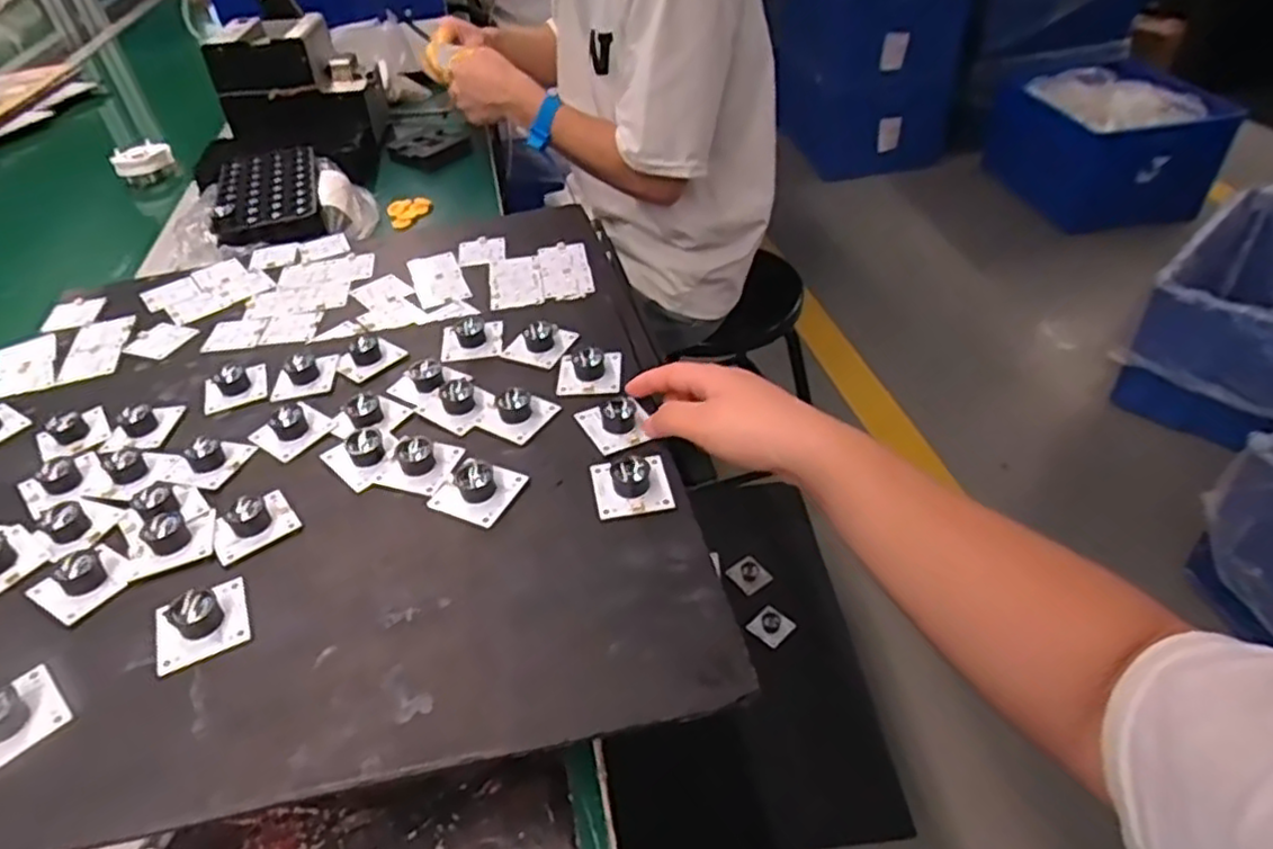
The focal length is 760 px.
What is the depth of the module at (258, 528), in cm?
42.7
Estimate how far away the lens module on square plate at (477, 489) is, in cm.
43.7
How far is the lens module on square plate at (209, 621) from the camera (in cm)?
37.4
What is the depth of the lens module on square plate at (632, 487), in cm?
42.9
